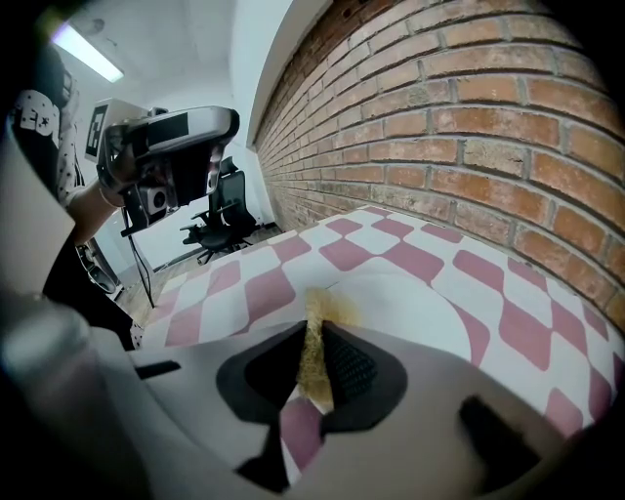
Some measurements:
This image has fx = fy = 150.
The z-distance from the camera to point (x=191, y=213) is 198.2 cm.
The z-distance from the camera to point (x=212, y=323) is 15.9 cm.
The z-distance from the camera to point (x=299, y=215) is 117.8 cm.
The z-distance from the camera to point (x=210, y=187) is 15.1 cm.
